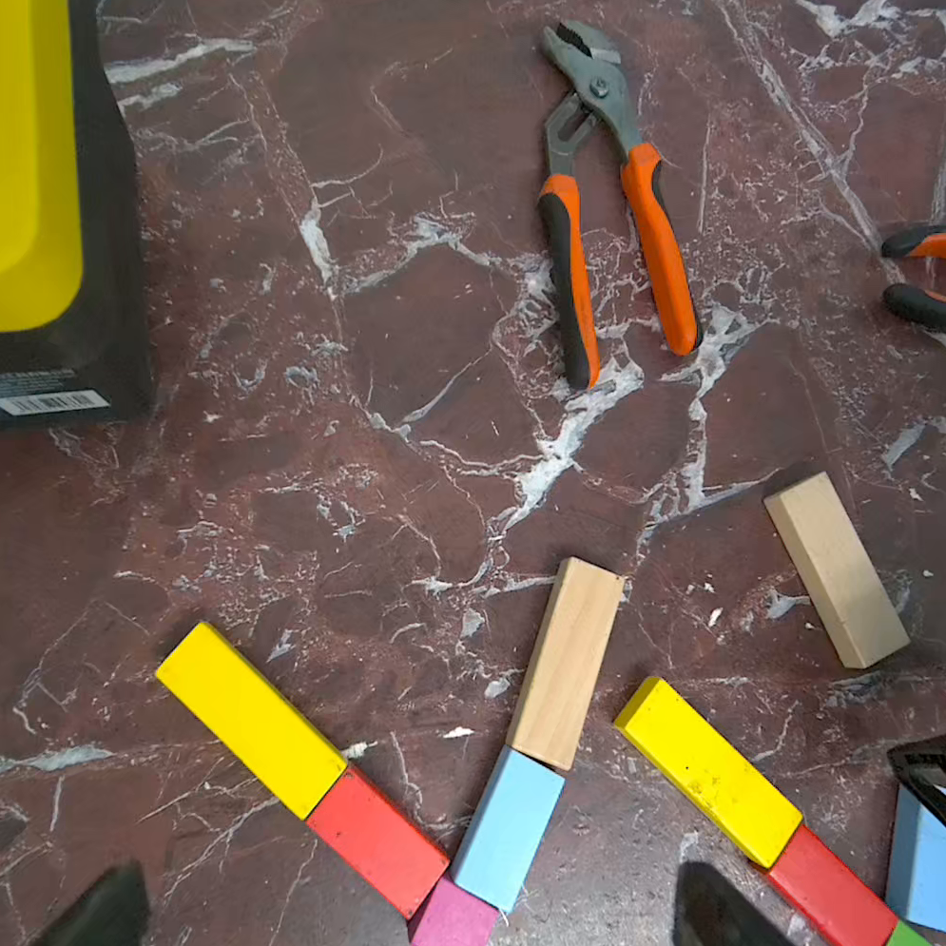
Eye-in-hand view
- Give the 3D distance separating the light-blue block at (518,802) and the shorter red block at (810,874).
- approx 142 millimeters
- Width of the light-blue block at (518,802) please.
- It measures about 32 millimeters.
